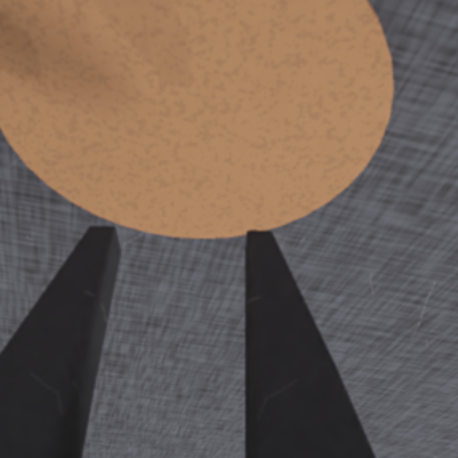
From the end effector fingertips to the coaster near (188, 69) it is 4.0 centimeters.
